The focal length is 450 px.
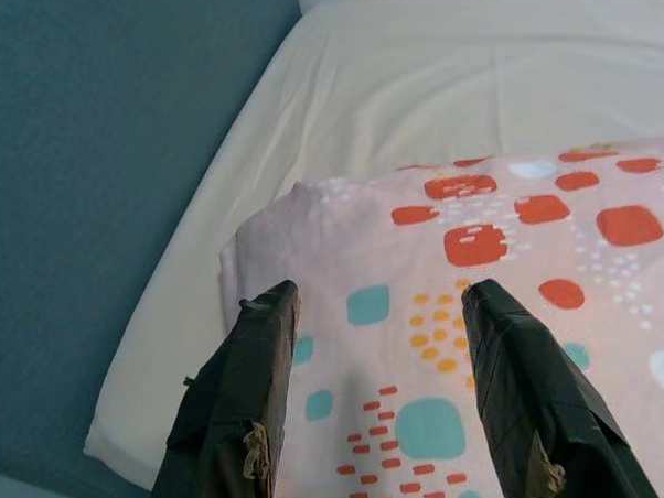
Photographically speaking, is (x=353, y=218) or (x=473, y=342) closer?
(x=473, y=342)

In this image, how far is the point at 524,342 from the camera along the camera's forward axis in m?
0.08

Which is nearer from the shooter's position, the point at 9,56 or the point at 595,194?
the point at 595,194

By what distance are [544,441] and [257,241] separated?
0.31 meters

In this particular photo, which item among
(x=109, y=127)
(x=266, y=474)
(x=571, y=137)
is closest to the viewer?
(x=266, y=474)

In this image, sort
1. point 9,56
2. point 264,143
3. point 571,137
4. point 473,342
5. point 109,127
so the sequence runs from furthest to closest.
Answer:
point 264,143, point 571,137, point 109,127, point 9,56, point 473,342

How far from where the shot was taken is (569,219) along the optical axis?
0.832 feet

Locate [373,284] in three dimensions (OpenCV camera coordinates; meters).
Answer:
(0.024, 0.020, 0.258)

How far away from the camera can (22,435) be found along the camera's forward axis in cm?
39.9

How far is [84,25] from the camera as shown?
1.375 ft

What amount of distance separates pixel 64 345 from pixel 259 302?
0.42 metres

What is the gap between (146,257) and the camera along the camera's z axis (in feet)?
1.74

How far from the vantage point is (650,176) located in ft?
0.86

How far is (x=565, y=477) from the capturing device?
0.210 ft

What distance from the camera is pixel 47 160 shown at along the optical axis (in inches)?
15.60

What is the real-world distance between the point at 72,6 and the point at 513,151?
471 mm

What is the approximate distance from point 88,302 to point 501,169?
40.4 centimetres

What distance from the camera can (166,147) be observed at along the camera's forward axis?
0.55 m

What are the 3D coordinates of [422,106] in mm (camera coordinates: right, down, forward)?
(125, -196, 612)

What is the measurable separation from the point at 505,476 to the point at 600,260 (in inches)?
7.33

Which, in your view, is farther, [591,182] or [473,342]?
[591,182]

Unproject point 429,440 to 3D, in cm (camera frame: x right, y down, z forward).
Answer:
(4.3, 8.5, 19.8)

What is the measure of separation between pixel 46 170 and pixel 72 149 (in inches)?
1.32
